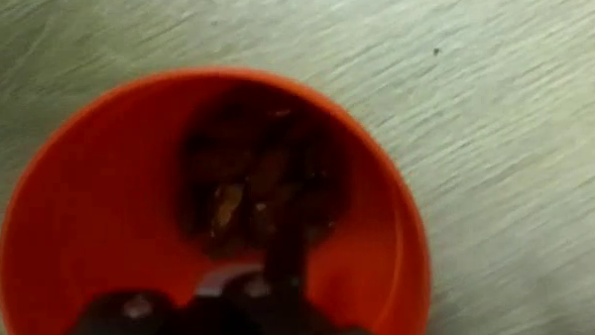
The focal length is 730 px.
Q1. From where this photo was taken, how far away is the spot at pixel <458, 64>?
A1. 0.262 m

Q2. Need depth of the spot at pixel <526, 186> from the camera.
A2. 0.269 m

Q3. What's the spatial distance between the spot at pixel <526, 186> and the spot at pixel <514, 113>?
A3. 0.028 m

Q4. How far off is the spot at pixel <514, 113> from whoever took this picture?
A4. 0.264 m

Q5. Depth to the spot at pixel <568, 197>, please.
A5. 0.269 m

